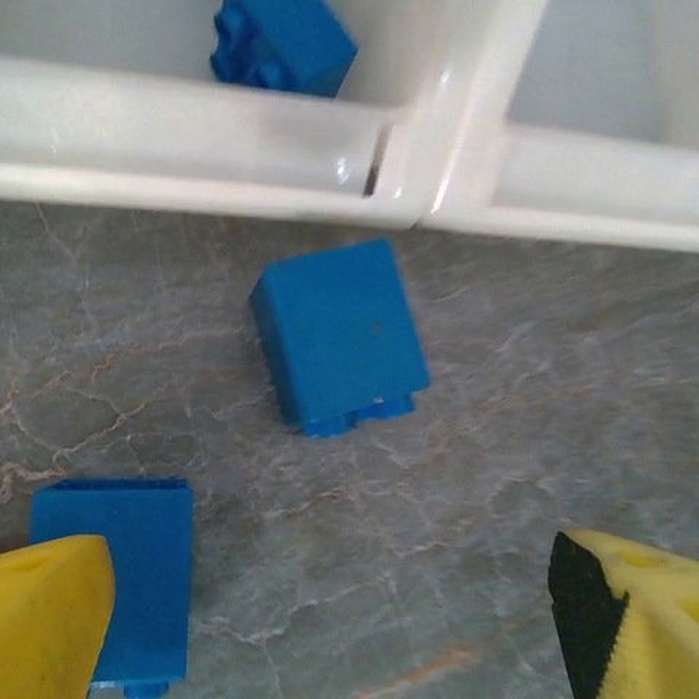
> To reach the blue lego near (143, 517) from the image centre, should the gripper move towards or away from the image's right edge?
away from
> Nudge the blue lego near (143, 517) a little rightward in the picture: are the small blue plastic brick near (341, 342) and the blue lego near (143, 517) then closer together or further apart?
closer together
